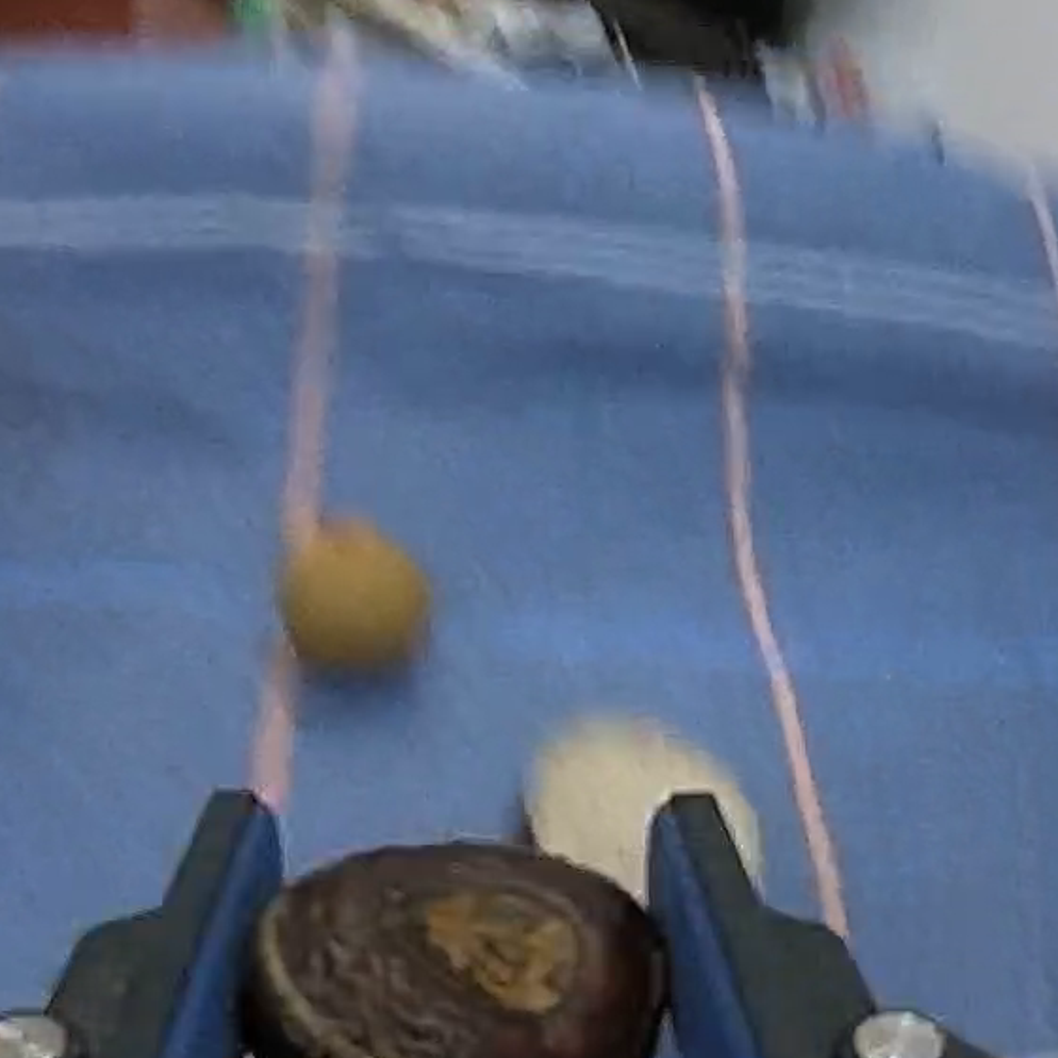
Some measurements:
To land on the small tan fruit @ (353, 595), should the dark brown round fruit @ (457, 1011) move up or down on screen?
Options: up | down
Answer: up
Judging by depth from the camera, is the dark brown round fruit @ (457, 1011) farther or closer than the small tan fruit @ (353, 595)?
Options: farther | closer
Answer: closer
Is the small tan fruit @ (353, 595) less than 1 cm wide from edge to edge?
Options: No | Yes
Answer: No
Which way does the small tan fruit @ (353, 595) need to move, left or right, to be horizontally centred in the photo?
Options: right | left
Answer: right
